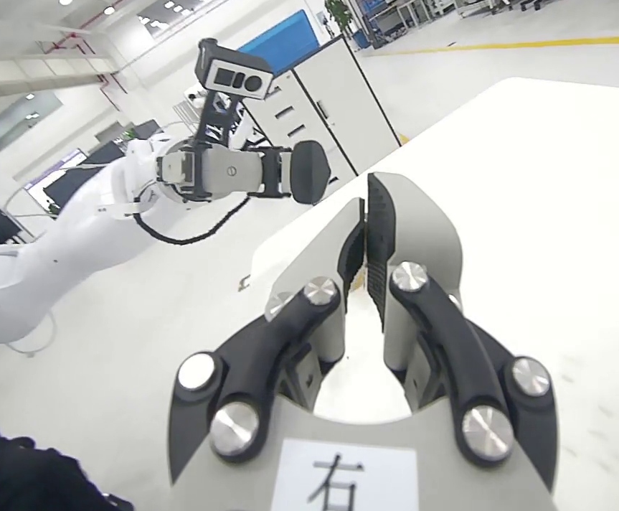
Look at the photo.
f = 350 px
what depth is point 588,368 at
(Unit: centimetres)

20.9 cm

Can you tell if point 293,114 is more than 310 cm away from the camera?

no

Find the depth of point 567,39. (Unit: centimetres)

196.4 cm

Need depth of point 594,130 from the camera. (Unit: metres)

0.331 m

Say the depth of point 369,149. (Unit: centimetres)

215.2 cm

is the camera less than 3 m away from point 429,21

no

